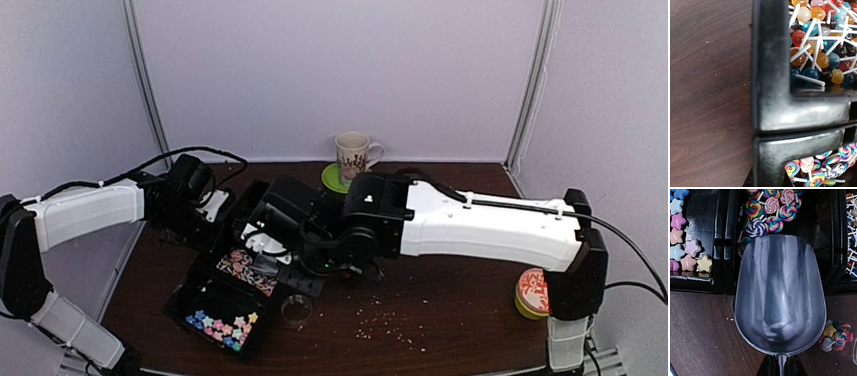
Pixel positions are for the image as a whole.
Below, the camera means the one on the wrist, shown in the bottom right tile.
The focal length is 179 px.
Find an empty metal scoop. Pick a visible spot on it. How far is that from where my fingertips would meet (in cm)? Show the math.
Where the fingertips would meet: pixel (781, 362), depth ≈ 9.2 cm
Empty metal scoop: pixel (780, 294), depth ≈ 11.3 cm
Ahead = object depth − fingertip depth = 11.3 − 9.2 = 2.1 cm
Right of the fingertips ≈ -0.1 cm
Down from the fingertips ≈ -3.7 cm
Total distance = √(ahead² + right² + down²) = √(2.1² + (-0.1)² + (-3.7)²) = 4.3 cm
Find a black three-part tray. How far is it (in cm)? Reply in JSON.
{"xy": [728, 283], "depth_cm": 19.1}
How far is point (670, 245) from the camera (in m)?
0.213
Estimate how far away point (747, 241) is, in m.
0.218
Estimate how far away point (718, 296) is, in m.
0.264
